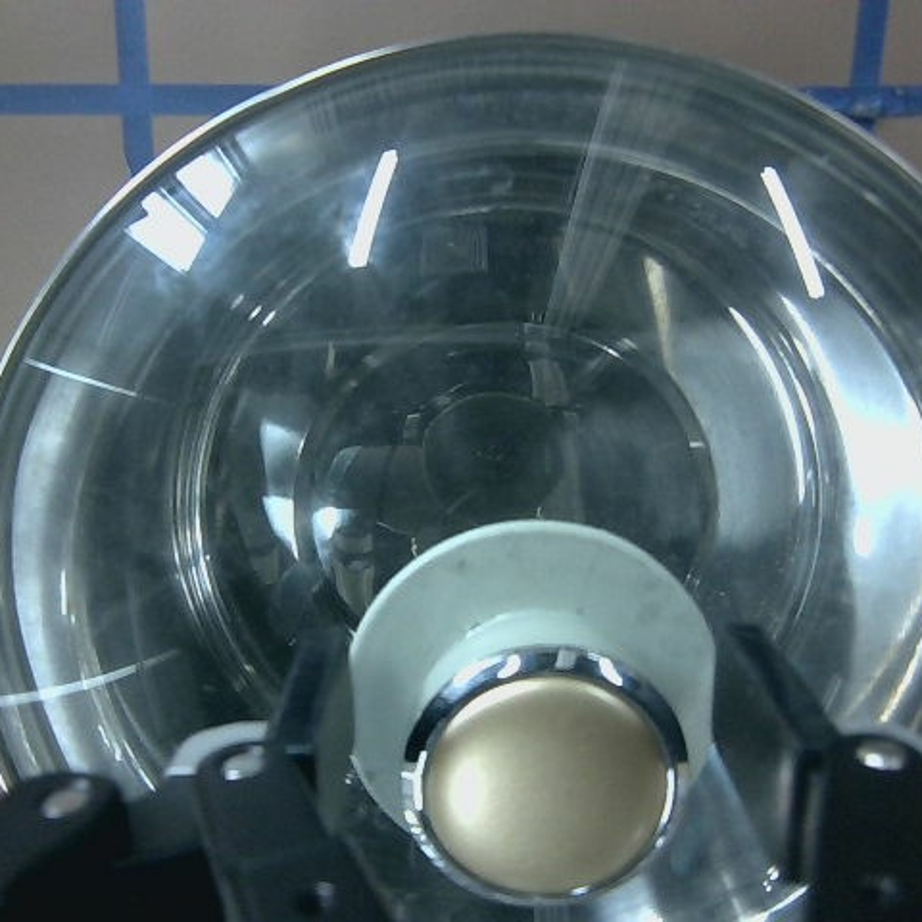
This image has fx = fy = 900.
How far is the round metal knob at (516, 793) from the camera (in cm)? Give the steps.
True size ~ 3.8 cm
Endpoints: (425, 816), (668, 756)
Apparent size = sqrt((668 - 425)**2 + (816 - 756)**2) = 250 px
Distance = focal length * true size / apparent size = 900 * 3.8 / 250 = 13.7 cm
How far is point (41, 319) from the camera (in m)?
0.18
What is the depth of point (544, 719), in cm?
13.2
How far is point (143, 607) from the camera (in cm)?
20.4
